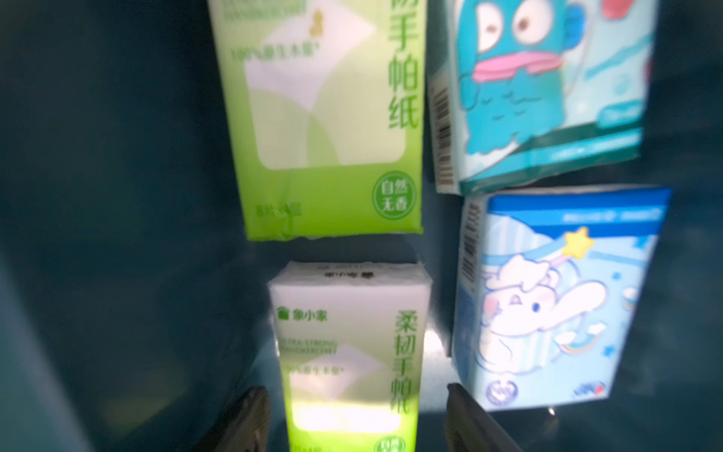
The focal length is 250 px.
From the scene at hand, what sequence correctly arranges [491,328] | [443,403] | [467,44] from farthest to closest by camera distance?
[443,403], [491,328], [467,44]

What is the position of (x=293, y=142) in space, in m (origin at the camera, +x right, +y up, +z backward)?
(-0.017, 0.024, -0.067)

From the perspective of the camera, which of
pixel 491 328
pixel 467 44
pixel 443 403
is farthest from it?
pixel 443 403

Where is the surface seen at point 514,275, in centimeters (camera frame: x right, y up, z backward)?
(4.7, -1.0, -7.7)

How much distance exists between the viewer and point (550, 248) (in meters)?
0.07

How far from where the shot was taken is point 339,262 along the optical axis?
0.330 feet

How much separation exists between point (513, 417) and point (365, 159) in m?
0.14

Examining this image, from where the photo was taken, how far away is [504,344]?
0.08 m

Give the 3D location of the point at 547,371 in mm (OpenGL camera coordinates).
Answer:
(65, -42, -86)

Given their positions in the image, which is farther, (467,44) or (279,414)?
(279,414)

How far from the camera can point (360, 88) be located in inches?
2.48

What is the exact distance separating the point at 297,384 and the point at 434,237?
7.1 centimetres

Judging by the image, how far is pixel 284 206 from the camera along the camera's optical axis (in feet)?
0.24

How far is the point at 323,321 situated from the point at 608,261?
89 millimetres

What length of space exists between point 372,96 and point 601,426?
14.0 centimetres

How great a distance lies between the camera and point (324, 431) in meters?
0.09

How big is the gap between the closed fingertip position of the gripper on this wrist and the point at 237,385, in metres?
0.05

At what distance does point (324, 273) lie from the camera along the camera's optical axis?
3.52 inches

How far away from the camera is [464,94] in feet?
0.21

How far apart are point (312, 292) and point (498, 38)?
79 millimetres

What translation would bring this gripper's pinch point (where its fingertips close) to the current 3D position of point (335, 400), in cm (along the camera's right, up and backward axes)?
(-0.8, -0.3, 0.5)

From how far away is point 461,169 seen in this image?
2.75 inches

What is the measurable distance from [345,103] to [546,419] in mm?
155

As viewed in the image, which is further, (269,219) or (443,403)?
(443,403)

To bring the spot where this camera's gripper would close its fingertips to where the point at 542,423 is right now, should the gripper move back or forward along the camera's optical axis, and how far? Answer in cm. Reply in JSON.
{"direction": "forward", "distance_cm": 2.5}

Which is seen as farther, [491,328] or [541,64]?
[491,328]

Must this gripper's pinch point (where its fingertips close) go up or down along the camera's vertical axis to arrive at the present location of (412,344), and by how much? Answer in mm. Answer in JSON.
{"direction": "up", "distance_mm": 18}
